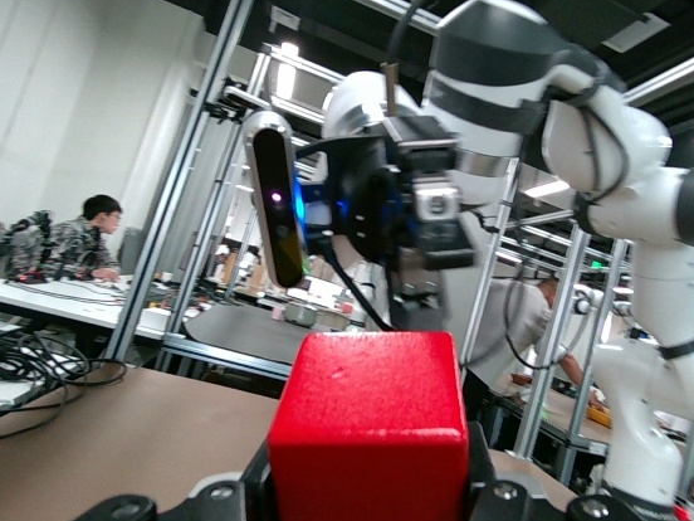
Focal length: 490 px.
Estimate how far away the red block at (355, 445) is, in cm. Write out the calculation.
Actual size ≈ 5.0 cm
Endpoints: (268, 445), (468, 445)
Size in the image = 468 − 268 = 200 px
Depth = focal length × actual size ÷ size in the image = 490 × 5.0 ÷ 200 = 12.2 cm
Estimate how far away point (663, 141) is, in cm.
70.6
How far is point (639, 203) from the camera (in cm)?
73.0
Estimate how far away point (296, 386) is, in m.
0.134
